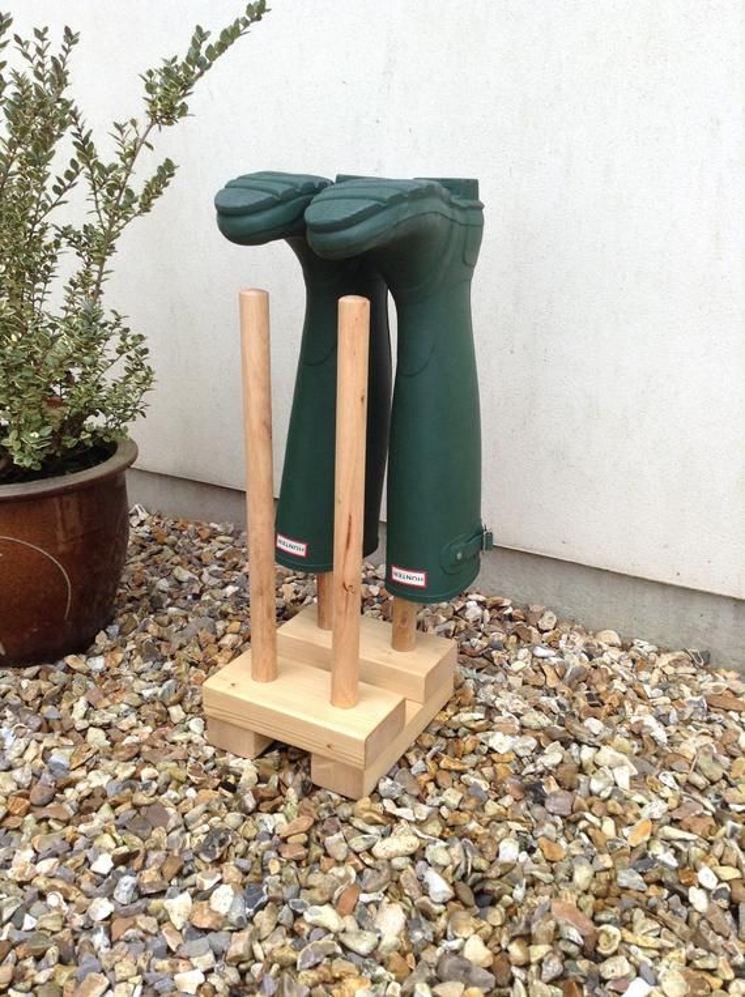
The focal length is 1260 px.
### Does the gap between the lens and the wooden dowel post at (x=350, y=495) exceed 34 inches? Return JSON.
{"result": true}

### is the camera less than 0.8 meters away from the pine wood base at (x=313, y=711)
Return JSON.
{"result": false}

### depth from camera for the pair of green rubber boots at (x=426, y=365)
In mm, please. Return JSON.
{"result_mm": 1145}

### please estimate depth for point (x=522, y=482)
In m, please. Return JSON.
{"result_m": 1.495}

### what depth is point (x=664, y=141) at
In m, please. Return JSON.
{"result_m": 1.293}

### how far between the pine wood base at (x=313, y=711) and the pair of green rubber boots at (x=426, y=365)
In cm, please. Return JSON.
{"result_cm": 33.9}

